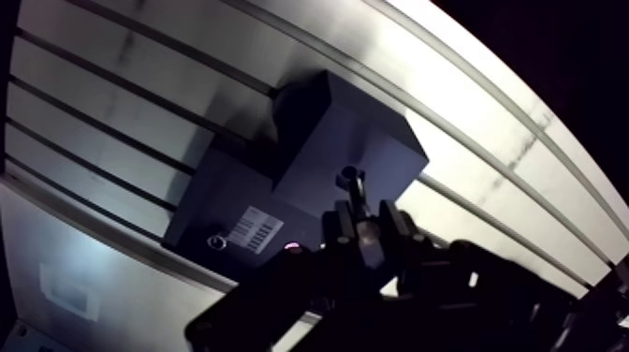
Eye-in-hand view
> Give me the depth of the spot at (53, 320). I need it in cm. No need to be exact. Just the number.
46
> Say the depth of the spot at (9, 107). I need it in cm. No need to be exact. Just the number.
27
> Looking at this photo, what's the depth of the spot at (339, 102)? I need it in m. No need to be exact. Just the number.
0.21
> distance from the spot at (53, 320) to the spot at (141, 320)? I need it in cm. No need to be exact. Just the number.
20
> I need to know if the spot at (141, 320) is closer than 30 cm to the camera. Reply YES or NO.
NO
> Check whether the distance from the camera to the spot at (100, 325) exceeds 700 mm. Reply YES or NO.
NO
